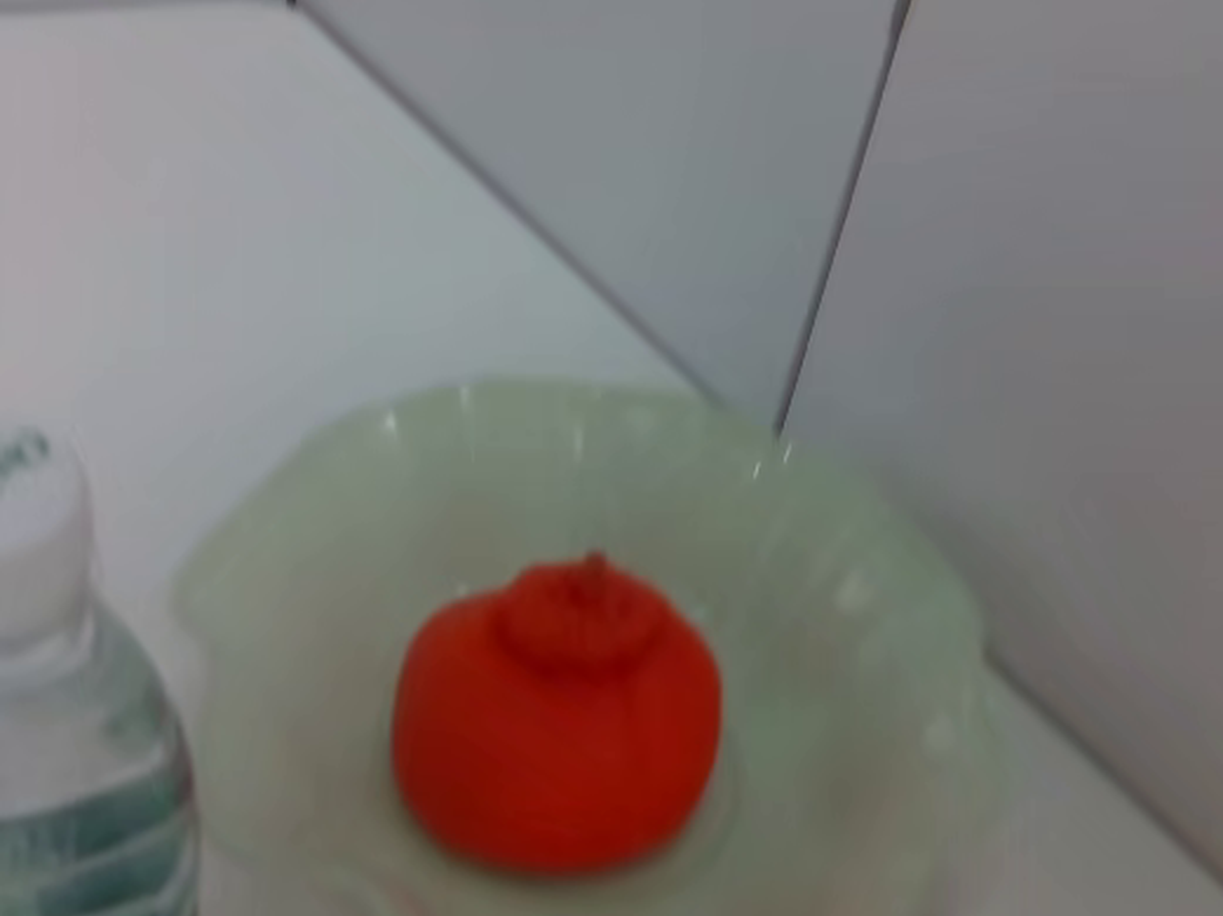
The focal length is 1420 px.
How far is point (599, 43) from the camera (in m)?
0.560
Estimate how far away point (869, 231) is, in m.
0.474
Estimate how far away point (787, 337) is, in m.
0.520
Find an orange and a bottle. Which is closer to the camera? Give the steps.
Orange: at (555, 715), depth ≈ 35.3 cm
Bottle: at (71, 783), depth ≈ 21.8 cm
Depths: 21.8 < 35.3
Answer: bottle
